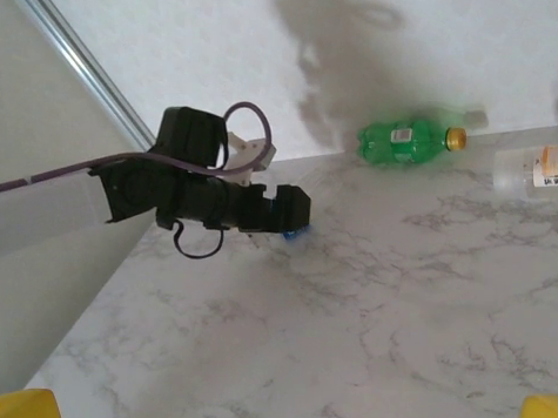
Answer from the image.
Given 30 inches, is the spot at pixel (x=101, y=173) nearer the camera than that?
Yes
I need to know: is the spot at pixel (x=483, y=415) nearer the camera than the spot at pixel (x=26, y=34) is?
Yes
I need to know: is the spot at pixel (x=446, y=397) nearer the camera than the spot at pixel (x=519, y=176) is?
Yes
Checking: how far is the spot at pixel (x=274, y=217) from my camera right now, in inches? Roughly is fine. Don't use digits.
Twenty-three inches
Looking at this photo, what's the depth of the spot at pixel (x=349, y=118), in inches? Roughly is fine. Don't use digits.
Thirty inches
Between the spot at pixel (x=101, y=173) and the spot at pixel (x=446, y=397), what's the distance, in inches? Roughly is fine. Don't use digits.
Fifteen inches
